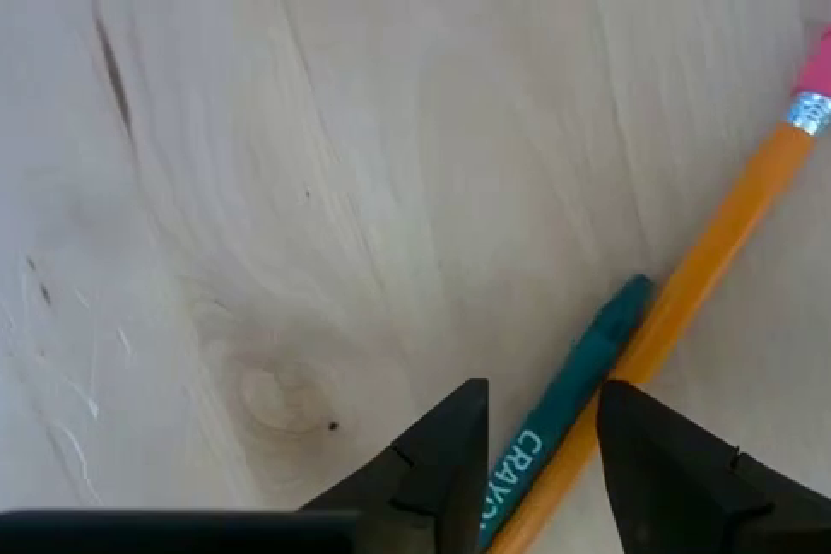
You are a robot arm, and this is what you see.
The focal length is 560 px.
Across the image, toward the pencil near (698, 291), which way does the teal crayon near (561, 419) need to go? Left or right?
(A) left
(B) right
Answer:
(B) right
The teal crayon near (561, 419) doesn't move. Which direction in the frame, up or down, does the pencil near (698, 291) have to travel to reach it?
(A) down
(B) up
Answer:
(A) down
